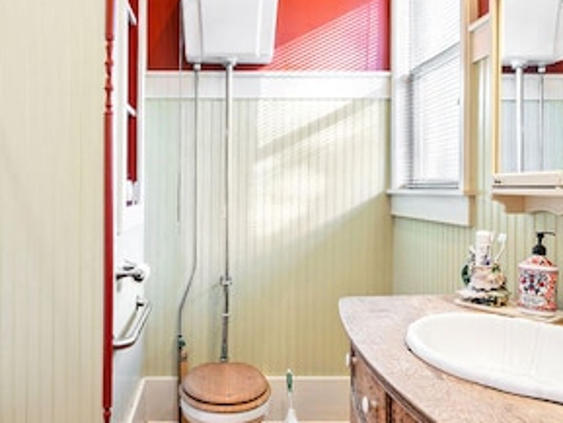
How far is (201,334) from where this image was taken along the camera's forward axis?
8.53 feet

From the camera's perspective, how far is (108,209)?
1.64 metres

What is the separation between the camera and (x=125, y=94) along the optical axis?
77.7 inches

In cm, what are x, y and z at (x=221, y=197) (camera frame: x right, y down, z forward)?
(-30, -7, 257)

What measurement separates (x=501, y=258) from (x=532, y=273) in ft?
1.12

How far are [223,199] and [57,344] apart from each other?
43.5 inches

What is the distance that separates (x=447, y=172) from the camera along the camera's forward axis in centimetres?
221

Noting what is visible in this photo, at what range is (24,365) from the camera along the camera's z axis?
5.41 feet

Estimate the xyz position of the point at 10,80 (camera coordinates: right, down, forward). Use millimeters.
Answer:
(-847, -407, 1613)

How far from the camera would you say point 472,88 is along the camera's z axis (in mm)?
1923

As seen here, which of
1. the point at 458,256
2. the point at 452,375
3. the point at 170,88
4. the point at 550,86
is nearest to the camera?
the point at 452,375

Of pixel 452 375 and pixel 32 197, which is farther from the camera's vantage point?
pixel 32 197

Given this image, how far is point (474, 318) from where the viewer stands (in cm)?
136

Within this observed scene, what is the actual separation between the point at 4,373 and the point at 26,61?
979 millimetres

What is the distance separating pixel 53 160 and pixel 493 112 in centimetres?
132

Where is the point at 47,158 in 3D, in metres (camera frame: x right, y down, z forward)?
(-0.73, -0.17, 1.63)

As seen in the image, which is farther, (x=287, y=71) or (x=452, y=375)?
(x=287, y=71)

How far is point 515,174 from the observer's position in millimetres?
1524

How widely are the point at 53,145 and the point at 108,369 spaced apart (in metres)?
0.72

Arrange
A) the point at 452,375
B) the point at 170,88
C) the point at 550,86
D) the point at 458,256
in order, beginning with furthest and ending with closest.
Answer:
the point at 170,88, the point at 458,256, the point at 550,86, the point at 452,375

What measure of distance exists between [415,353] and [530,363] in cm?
33

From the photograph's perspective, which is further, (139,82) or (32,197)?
(139,82)

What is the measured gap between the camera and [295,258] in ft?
8.64
